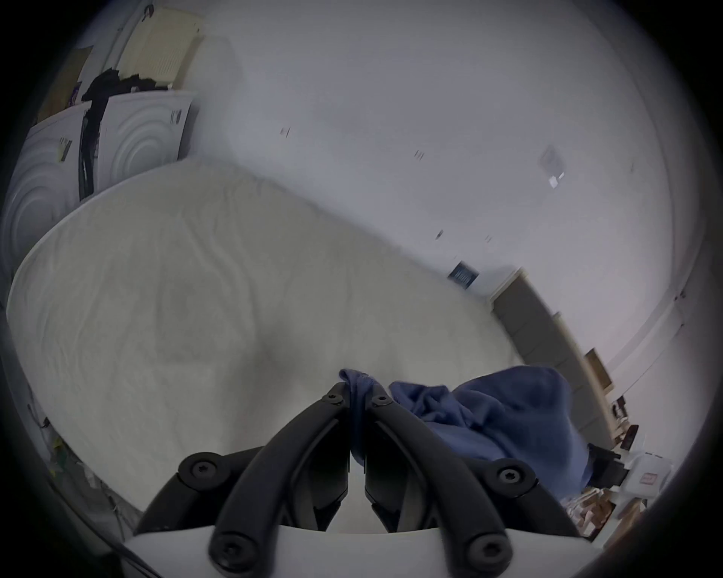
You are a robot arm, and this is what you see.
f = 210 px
Between the point at (x=240, y=426) and the point at (x=397, y=222), the object deeper in the scene is the point at (x=397, y=222).
Between the point at (x=372, y=410) and the point at (x=340, y=204), the object deeper in the scene is the point at (x=340, y=204).
Between the point at (x=473, y=139) and the point at (x=348, y=342), the object deeper in the scene is the point at (x=473, y=139).
A string stretched from the point at (x=348, y=342) to the point at (x=372, y=410) would measure 42.0 centimetres.
The distance from the point at (x=240, y=426) to the point at (x=473, y=139) is 132.9 centimetres.
